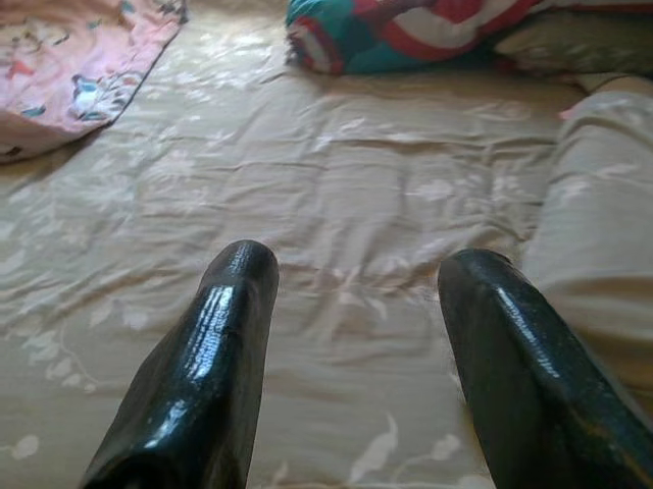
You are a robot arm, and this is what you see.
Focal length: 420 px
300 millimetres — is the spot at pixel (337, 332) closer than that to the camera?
No
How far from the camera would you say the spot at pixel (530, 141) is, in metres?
0.764 metres
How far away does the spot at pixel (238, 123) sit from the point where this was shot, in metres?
0.784 metres
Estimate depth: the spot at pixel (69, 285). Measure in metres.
0.493 metres
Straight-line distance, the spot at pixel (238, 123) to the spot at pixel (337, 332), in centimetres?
49.7 centimetres
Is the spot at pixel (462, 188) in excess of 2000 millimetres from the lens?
No
